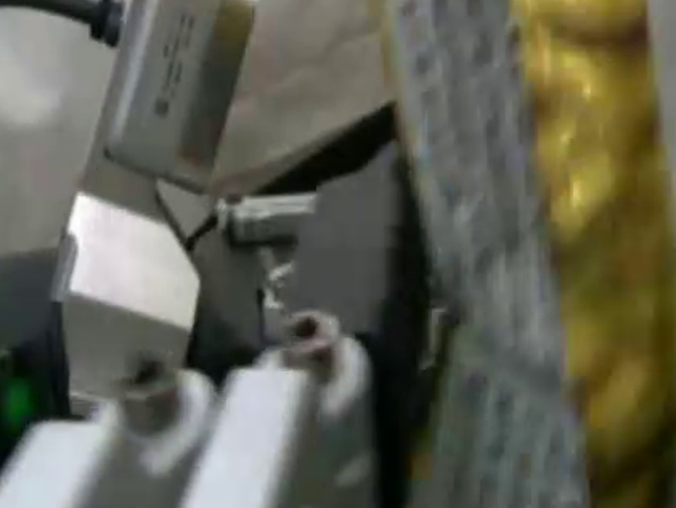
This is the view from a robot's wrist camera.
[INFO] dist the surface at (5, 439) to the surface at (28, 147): 30.0 cm.
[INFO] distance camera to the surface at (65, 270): 19.4 cm.
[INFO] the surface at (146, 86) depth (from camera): 19.8 cm.
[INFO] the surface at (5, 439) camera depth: 19.3 cm.
